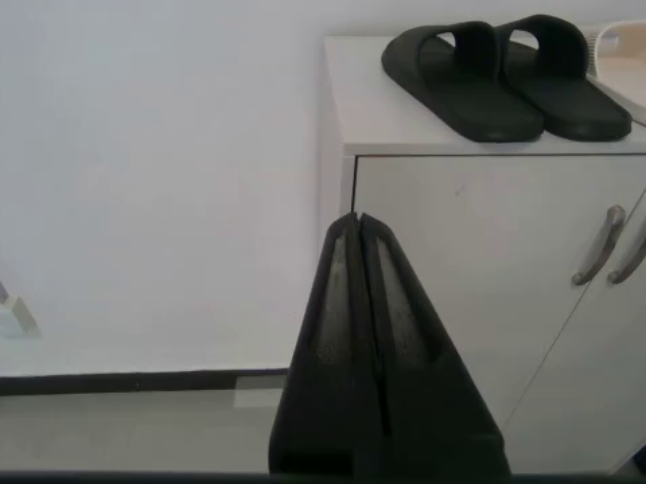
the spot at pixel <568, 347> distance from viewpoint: 478 mm
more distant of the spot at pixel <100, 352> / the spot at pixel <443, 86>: The spot at pixel <100, 352>
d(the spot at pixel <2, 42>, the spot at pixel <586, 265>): 644 mm
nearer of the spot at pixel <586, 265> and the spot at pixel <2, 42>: The spot at pixel <586, 265>
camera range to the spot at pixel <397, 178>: 308 mm
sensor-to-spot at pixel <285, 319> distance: 791 mm
